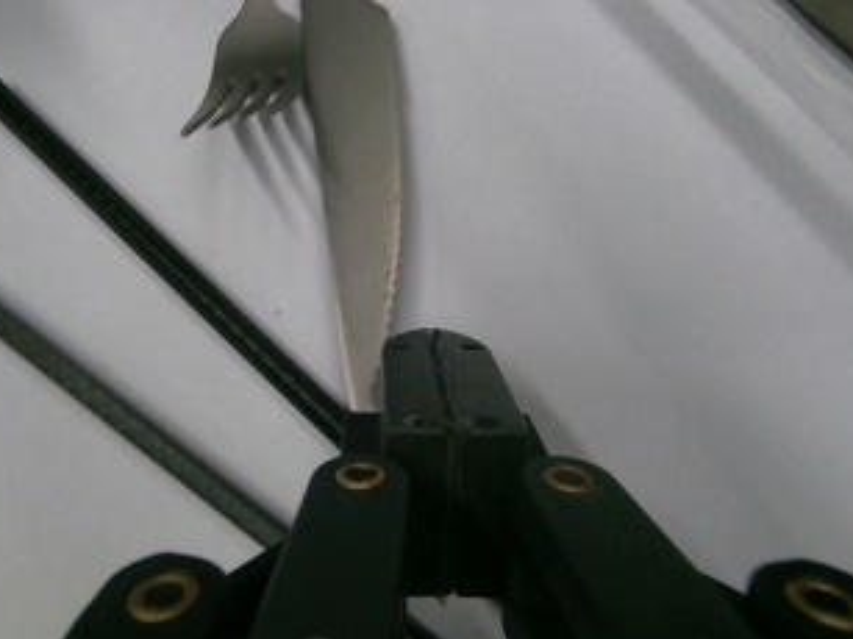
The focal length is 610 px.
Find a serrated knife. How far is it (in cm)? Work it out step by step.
Position in the image: (351, 54)
Edges: (326, 206), (398, 199)
Size in pixels = sqrt((398 - 326)^2 + (206 - 199)^2) = 72 px
Physical size: about 1.5 cm
Depth = focal length * physical size / size in pixels = 610 * 1.5 / 72 = 12.7 cm
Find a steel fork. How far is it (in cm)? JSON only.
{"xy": [257, 76], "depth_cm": 14.1}
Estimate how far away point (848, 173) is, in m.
0.117
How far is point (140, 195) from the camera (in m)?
0.138
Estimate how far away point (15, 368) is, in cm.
12.7
